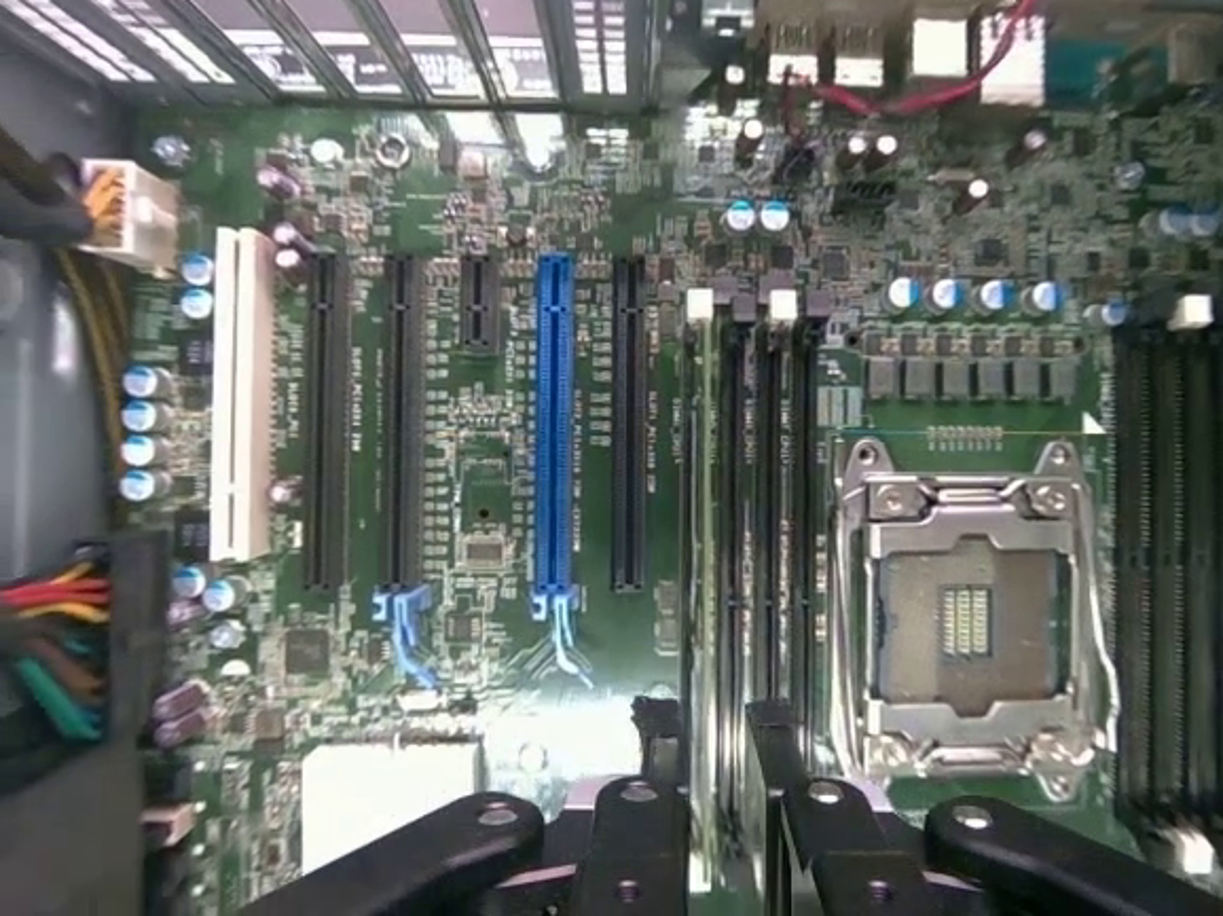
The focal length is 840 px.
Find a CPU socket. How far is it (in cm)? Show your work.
Location: (965, 618)
Opposite edges: (971, 774), (974, 474)
Apparent size = √((974 − 971)² + (774 − 474)²) = 300 px
Physical size ≈ 8.4 cm
Distance = focal length × physical size / apparent size = 840 × 8.4 / 300 = 23.5 cm
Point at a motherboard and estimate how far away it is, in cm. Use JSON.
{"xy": [699, 407], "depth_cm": 23.3}
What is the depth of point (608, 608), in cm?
23.1
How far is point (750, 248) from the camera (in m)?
0.236
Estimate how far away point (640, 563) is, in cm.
23.0
